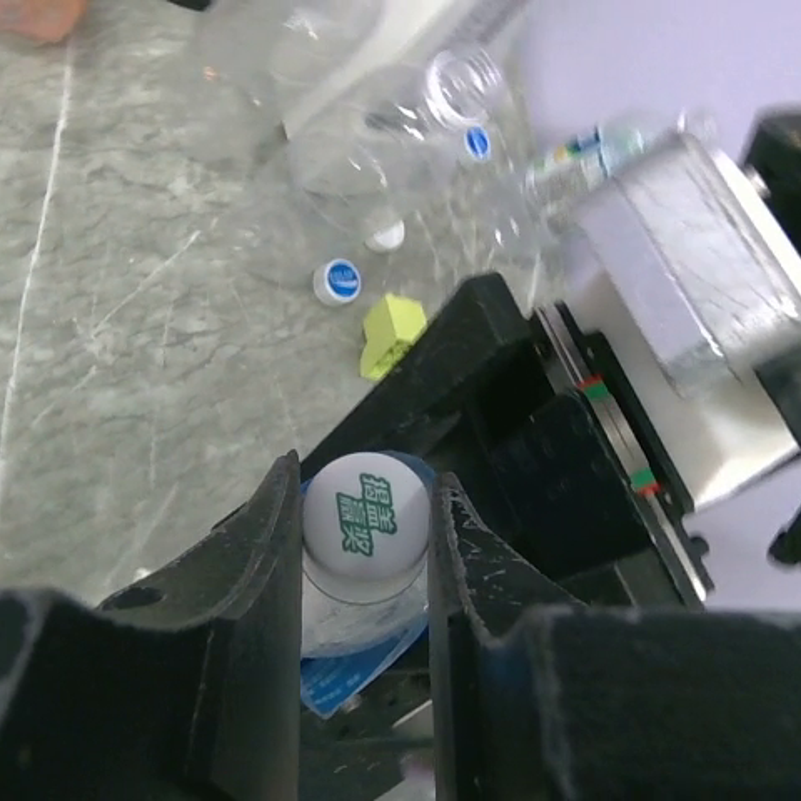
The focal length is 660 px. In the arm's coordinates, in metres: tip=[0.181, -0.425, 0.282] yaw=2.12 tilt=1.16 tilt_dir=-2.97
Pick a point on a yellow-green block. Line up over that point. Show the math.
Yellow-green block: at (394, 324)
Going straight down, the gripper lands at: (379, 482)
Error right in the image ≈ 0.175 m
Error up in the image ≈ 0.111 m
Image right, in the arm's axes = (cos(yaw), sin(yaw)) = (cos(2.12), sin(2.12)) = (-0.522, 0.853)
Image up, in the arm's axes = (-sin(yaw), cos(yaw)) = (-0.853, -0.522)
Move = error right × image right + error up × image up = 0.175 × (-0.522, 0.853) + 0.111 × (-0.853, -0.522) = (-0.186, 0.091) m
Target = tip + move = (0.181, -0.425) + (-0.186, 0.091) = (-0.005, -0.334) m
Length of the move = √((-0.186)² + 0.091²) = 0.207 m
Lined up before moving (within 0.02 m)? 0.207 ≥ 0.02, so no
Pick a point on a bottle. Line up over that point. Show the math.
Bottle: at (534, 201)
Going straight down, the gripper lands at: (379, 482)
Error right in the image ≈ 0.279 m
Error up in the image ≈ 0.220 m
Image right, in the arm's axes = (cos(yaw), sin(yaw)) = (cos(2.12), sin(2.12)) = (-0.522, 0.853)
Image up, in the arm's axes = (-sin(yaw), cos(yaw)) = (-0.853, -0.522)
Move = error right × image right + error up × image up = 0.279 × (-0.522, 0.853) + 0.220 × (-0.853, -0.522) = (-0.333, 0.123) m
Target = tip + move = (0.181, -0.425) + (-0.333, 0.123) = (-0.152, -0.302) m
Length of the move = √((-0.333)² + 0.123²) = 0.355 m
Lined up before moving (within 0.02 m)? 0.355 ≥ 0.02, so no
